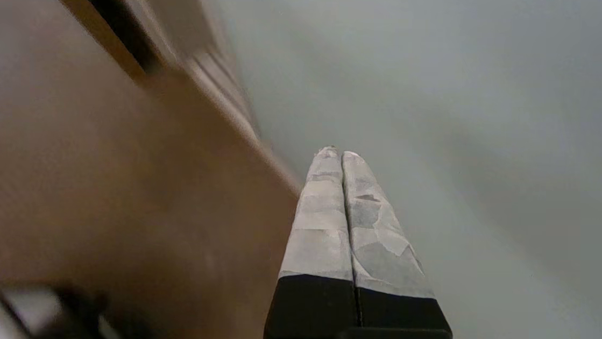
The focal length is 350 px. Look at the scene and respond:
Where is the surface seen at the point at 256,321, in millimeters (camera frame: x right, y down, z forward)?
(-107, 364, 821)

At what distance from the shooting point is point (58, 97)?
3.363 ft

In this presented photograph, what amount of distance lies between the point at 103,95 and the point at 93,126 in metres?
0.101

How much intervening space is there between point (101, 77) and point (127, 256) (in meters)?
0.544

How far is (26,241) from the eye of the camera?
2.938 feet

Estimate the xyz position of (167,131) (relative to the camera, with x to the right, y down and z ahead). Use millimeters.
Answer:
(-377, -107, 986)

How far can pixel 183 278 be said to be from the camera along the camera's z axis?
2.811 ft

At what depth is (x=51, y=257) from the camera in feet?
2.905

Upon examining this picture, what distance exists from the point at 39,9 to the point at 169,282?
3.224ft

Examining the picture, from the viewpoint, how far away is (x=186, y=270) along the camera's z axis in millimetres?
863

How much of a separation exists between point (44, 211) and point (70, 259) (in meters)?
0.152

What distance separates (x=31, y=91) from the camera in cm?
103.1

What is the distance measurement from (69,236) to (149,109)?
1.305 ft

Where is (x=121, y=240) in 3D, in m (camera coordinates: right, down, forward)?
(-0.459, 0.182, 0.889)

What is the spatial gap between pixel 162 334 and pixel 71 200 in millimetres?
430

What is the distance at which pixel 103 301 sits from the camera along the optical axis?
0.842m

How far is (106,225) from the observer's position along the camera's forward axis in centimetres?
90.2

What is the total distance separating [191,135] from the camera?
0.981 m
